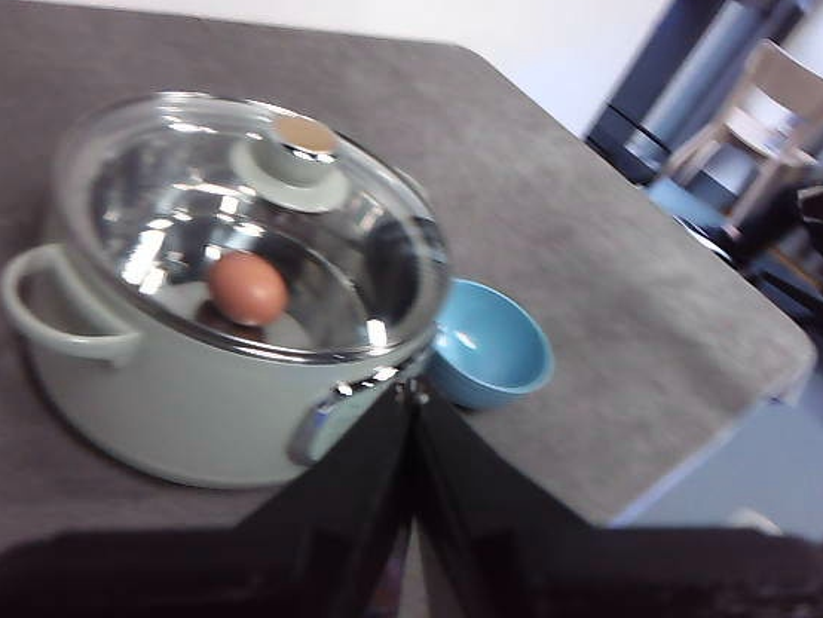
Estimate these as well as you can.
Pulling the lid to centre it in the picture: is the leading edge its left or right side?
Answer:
right
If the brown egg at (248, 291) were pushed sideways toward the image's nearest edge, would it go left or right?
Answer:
left
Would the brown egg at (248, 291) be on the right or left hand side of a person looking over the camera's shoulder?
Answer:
left
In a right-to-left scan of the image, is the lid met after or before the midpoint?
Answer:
after
